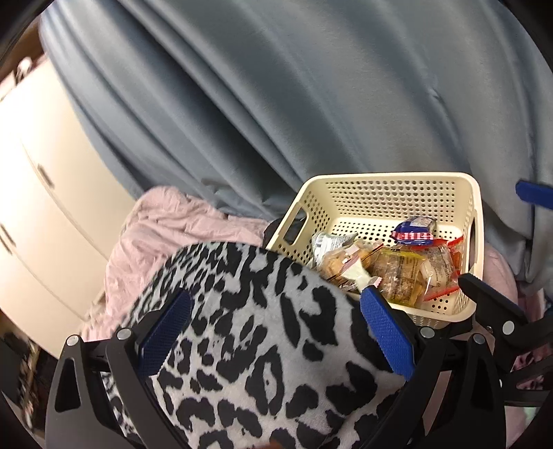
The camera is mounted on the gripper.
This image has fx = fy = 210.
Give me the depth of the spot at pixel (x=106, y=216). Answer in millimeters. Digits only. 950
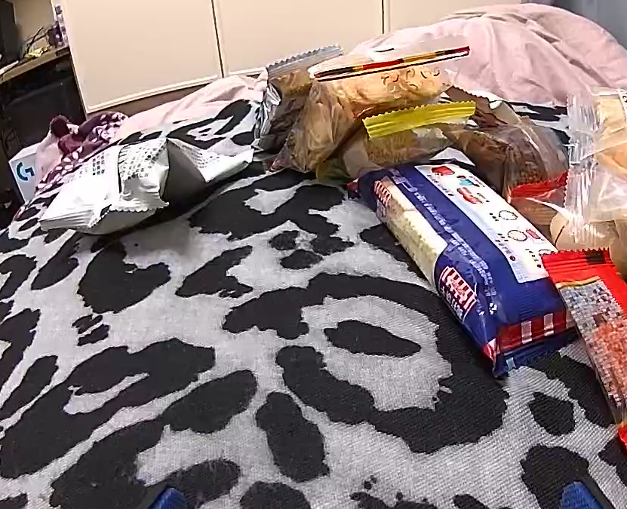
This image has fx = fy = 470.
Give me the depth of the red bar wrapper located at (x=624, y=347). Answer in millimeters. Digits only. 116
